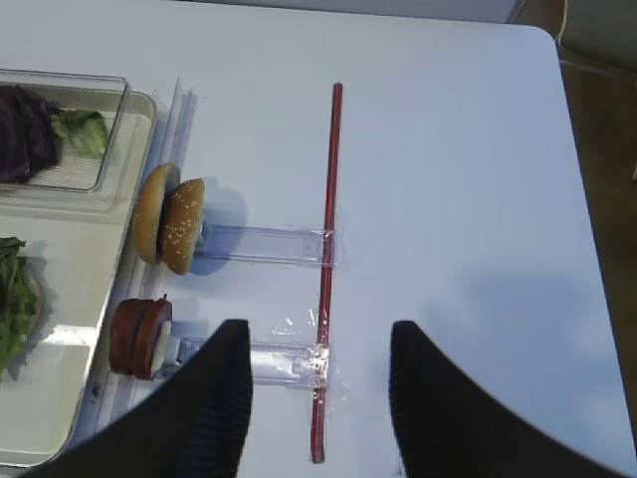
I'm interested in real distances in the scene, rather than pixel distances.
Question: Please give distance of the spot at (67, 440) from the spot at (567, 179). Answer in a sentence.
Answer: Going straight from the spot at (67, 440) to the spot at (567, 179) covers 53.0 centimeters.

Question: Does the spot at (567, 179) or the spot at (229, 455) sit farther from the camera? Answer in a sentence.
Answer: Between the spot at (567, 179) and the spot at (229, 455), the one lying at greater depth is the spot at (567, 179).

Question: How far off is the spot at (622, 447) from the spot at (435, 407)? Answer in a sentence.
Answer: The straight-line distance between the spot at (435, 407) and the spot at (622, 447) is 43.8 centimeters.

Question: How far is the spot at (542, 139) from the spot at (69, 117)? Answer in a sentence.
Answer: Measured point to point, the spot at (542, 139) and the spot at (69, 117) are 51.1 centimeters apart.

